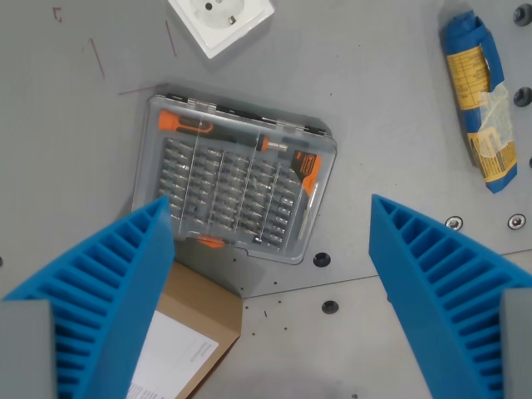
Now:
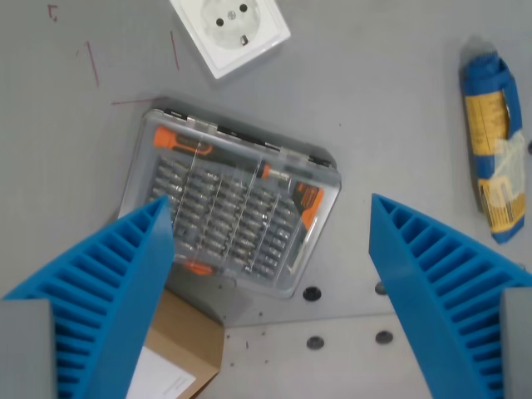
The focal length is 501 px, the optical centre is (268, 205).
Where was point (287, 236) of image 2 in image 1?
[291, 204]
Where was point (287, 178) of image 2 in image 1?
[285, 149]
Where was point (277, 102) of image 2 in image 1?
[270, 78]
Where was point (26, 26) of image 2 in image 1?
[34, 29]
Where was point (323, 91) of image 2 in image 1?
[312, 63]
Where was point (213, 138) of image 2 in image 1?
[213, 116]
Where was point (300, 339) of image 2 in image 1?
[315, 304]
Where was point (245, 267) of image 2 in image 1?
[255, 237]
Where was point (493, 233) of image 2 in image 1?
[487, 184]
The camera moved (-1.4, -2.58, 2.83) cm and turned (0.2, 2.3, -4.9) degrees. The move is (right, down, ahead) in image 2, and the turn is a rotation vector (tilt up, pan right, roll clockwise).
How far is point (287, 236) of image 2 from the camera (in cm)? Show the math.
Match in image 1: (291, 204)
Lens distortion: small
With the camera's turn undone = (291, 204) rotated by (-0.2, -2.3, 4.9) degrees = (271, 207)
Shift in y = 207 - 236 = -29 px
Pixels from centre = 207 - 205 = 2 px
Depth = (focal length · move down - pixels from centre · move ahead) / shift = (501 · (-2.58) - 2 · 2.83) / (-29) = (-1292.58 - 5.66) / (-29) = -1298.24 / (-29) = 44.8 cm
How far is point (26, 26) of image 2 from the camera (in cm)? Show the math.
Match in image 1: (34, 29)
Lens distortion: small
With the camera's turn undone = (34, 29) rotated by (-0.2, -2.3, 4.9) degrees = (26, 7)
Shift in y = 7 - 26 = -19 px
Pixels from centre = 7 - 205 = -198 px
Depth = (focal length · move down - pixels from centre · move ahead) / shift = (501 · (-2.58) - (-198) · 2.83) / (-19) = (-1292.58 - (-560.34)) / (-19) = -732.24 / (-19) = 38.5 cm
